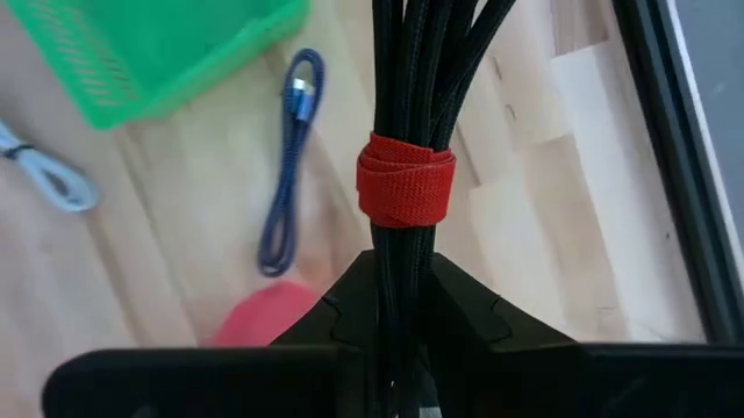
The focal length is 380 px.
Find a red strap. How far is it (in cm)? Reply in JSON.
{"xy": [406, 178], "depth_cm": 8.0}
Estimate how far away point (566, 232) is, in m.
0.278
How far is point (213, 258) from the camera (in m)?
0.274
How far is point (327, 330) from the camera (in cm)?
6.3
